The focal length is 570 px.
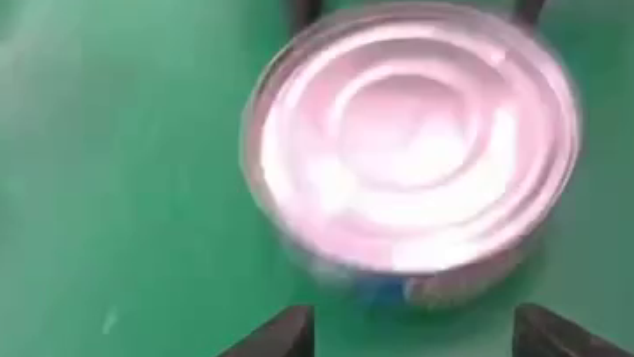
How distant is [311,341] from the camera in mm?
96

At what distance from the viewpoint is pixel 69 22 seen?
23.0cm

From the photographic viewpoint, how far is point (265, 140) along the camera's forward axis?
146 mm

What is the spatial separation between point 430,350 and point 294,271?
44 mm

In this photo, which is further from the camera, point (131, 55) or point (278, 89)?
point (131, 55)

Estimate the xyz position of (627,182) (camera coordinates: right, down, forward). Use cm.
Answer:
(9.1, 0.1, 16.0)

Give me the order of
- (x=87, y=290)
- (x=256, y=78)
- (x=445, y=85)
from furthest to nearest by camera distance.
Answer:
1. (x=256, y=78)
2. (x=87, y=290)
3. (x=445, y=85)

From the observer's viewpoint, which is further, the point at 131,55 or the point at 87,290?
the point at 131,55

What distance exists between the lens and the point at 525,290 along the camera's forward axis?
149mm

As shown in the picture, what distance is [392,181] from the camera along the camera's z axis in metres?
0.14

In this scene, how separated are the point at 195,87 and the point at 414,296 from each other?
0.365ft

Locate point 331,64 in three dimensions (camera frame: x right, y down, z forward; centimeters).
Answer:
(0.4, -3.0, 15.5)

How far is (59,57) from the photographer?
0.726ft

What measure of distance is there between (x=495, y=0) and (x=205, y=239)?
0.13 m

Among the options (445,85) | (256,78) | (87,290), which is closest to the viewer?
(445,85)

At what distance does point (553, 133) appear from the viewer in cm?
13.3

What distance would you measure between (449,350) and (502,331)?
0.050 feet

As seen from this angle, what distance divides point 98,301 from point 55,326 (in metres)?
0.01

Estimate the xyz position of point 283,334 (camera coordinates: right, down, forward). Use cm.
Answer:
(-0.5, 2.4, 8.8)

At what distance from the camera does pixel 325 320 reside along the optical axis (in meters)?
0.15

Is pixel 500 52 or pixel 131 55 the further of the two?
pixel 131 55

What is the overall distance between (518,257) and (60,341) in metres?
0.13

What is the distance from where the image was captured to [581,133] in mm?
171
